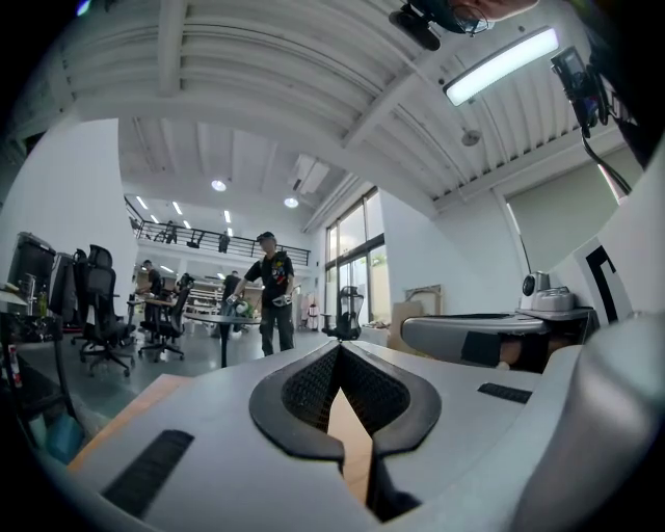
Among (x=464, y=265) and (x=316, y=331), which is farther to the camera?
(x=316, y=331)

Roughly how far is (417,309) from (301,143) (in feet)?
9.21

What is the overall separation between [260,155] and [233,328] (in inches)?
212.97

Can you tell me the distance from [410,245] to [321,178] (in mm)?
3776

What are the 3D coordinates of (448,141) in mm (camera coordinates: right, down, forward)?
(1318, -1444, 1318)

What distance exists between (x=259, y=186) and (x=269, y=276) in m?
5.59

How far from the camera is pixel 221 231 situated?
5.89 metres

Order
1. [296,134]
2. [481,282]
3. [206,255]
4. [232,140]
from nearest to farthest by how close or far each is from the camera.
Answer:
[296,134] → [481,282] → [232,140] → [206,255]

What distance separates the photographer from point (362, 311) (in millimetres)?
4276

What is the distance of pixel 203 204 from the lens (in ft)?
16.86

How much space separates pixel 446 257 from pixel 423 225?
2.536 feet

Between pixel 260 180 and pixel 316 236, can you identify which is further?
pixel 316 236

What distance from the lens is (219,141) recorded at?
3585mm

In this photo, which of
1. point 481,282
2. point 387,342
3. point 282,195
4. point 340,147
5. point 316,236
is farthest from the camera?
point 316,236

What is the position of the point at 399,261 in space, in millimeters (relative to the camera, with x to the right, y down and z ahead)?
(1311, -67, 3099)

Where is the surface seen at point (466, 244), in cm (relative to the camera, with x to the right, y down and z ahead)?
(202.2, -31.0, 202.1)

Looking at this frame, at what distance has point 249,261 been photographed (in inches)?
231.57

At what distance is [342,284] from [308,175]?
3.86m

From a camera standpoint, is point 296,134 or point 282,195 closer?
point 296,134

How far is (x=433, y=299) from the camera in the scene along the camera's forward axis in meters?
2.27

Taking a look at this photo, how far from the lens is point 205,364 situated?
1.62 meters

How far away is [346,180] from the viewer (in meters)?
4.56

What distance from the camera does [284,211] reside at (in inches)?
270.47
